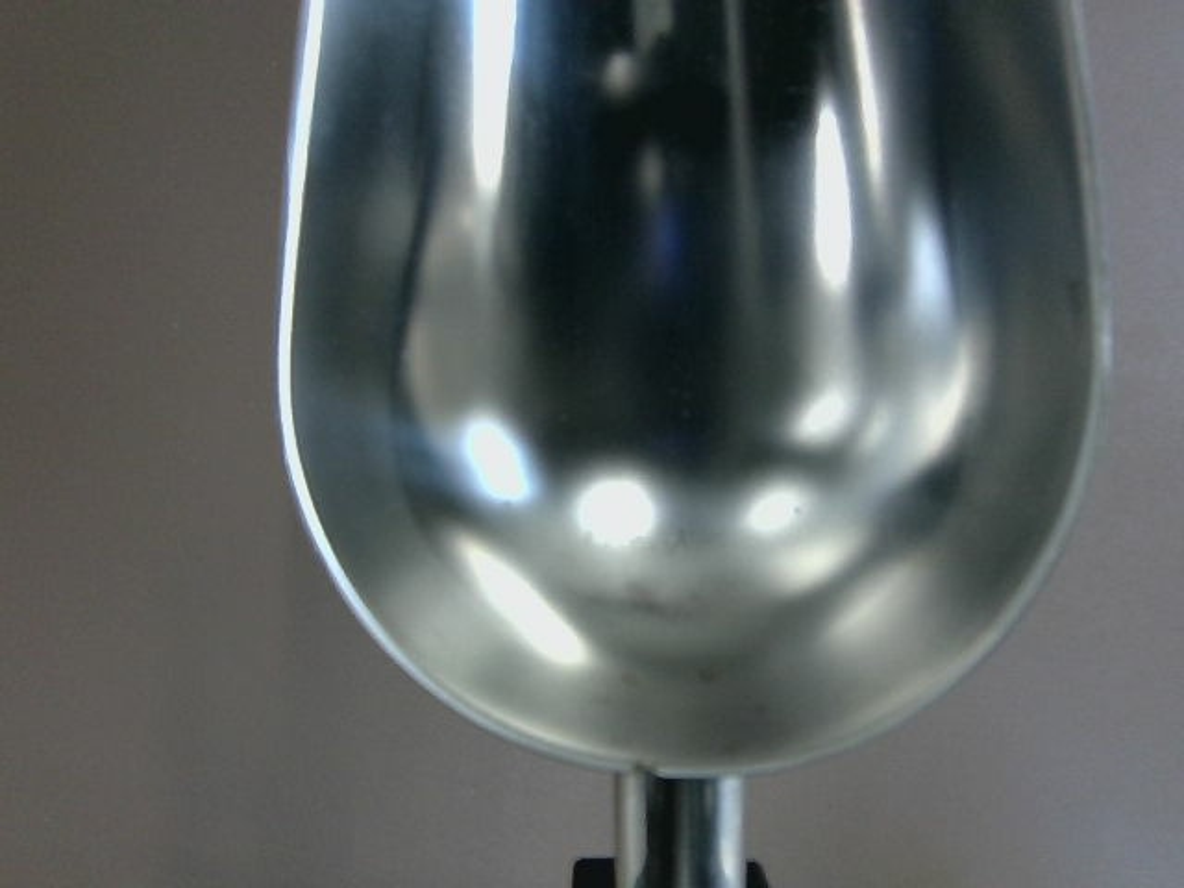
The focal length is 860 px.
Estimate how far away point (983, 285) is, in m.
0.137
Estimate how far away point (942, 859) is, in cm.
31.1
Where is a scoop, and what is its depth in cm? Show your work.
Pixel: (692, 319)
Edges: (285, 444), (1090, 444)
Apparent size = 1090 - 285 = 805 px
True size ≈ 12.3 cm
Depth = focal length * true size / apparent size = 860 * 12.3 / 805 = 13.1 cm
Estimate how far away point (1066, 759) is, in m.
0.302
